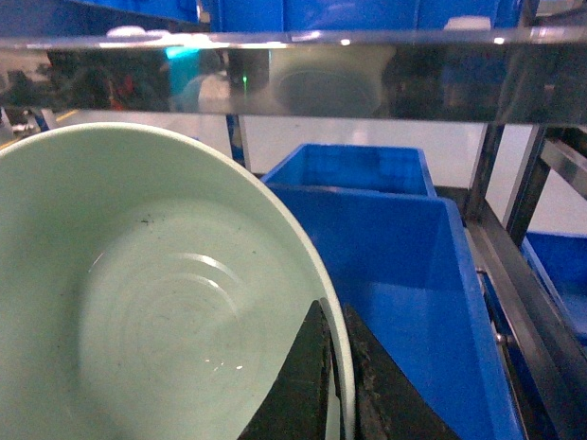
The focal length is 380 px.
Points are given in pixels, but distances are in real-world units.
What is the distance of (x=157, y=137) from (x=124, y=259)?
5.5cm

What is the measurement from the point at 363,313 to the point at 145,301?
0.520m

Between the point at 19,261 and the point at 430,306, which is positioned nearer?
the point at 19,261

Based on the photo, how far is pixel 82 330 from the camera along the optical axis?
0.124 meters

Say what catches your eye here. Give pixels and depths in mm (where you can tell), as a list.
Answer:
- green bowl (138, 295): 124 mm
- shiny crossbar (290, 78)

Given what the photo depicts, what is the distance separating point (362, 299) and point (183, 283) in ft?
1.795

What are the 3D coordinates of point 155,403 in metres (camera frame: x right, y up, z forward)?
(-0.044, -0.058, 0.119)

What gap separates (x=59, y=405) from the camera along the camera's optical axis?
11.8 cm

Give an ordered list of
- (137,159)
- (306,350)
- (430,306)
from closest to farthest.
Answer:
1. (306,350)
2. (137,159)
3. (430,306)

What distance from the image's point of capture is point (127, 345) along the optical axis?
0.402 feet

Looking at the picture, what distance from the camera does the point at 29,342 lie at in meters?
0.118

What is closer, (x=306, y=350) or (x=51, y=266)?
(x=306, y=350)

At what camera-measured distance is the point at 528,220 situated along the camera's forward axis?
0.926 meters

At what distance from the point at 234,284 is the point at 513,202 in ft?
3.202

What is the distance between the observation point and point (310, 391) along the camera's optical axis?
0.220 ft

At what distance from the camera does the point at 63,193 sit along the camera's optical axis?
10.7cm

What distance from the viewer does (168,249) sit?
0.402ft

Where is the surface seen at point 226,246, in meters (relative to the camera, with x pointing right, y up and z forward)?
(-0.021, -0.008, 0.117)
